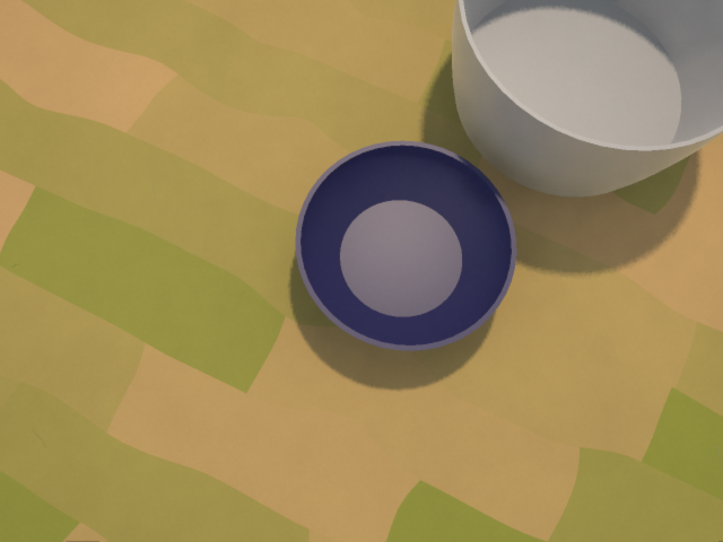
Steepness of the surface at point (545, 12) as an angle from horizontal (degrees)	0
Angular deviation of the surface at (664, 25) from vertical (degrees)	13
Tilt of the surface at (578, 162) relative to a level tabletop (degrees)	84
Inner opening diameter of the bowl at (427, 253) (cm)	9.0
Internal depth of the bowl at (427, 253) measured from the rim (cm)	2.2
